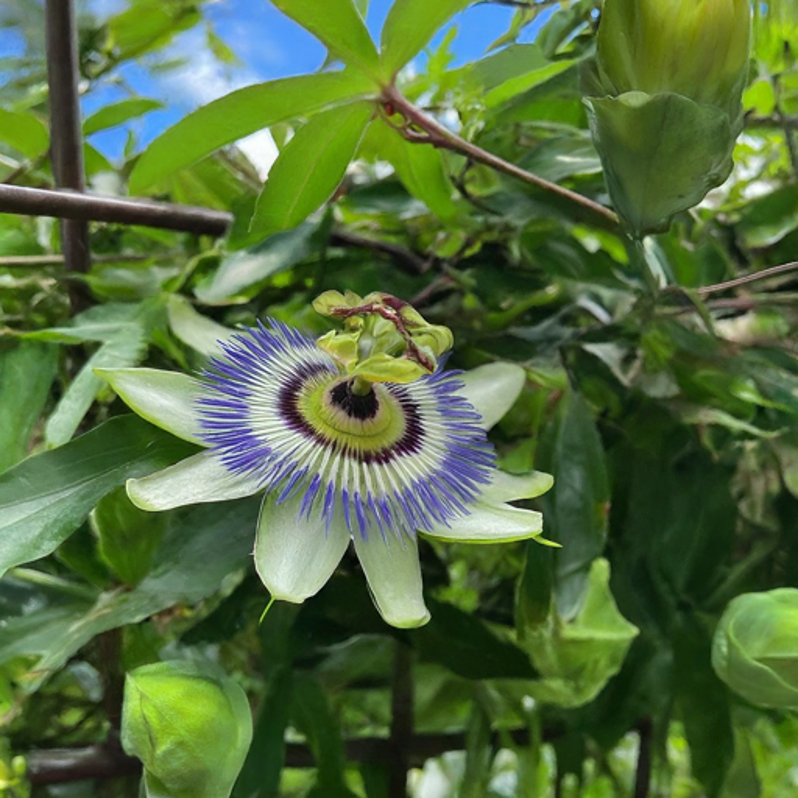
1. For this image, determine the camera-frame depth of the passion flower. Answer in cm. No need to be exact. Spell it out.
twenty-three centimetres
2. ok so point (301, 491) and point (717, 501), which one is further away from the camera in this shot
point (717, 501)
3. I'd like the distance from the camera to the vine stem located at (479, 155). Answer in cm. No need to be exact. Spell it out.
twenty-four centimetres
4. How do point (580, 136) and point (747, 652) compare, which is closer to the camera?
point (747, 652)
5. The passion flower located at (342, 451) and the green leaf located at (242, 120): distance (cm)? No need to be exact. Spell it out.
six centimetres
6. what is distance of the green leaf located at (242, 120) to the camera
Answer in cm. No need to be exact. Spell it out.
twenty-three centimetres
